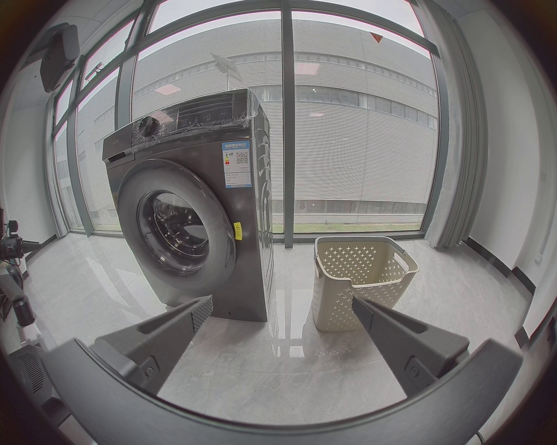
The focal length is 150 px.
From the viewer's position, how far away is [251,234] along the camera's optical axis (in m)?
0.41

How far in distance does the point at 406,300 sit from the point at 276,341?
73.1 cm

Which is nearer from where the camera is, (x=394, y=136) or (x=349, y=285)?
(x=349, y=285)

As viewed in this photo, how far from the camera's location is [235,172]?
33.9cm

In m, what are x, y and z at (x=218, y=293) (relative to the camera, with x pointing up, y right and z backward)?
(-0.273, -0.233, -0.523)

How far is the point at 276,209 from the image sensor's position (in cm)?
114.3

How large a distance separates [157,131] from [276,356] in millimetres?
835

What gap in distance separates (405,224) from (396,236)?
0.526 feet

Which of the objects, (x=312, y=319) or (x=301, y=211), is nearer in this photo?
(x=312, y=319)

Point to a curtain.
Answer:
(465,145)

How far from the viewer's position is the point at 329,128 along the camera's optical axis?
904 mm

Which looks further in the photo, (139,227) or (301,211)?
(301,211)

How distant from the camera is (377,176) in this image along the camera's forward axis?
1037mm

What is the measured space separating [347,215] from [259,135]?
104.3cm

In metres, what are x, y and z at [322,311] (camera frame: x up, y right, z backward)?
(-0.333, 0.160, -0.502)

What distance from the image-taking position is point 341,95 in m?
0.79

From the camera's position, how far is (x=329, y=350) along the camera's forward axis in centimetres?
46.9

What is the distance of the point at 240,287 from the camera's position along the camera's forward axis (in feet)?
1.64
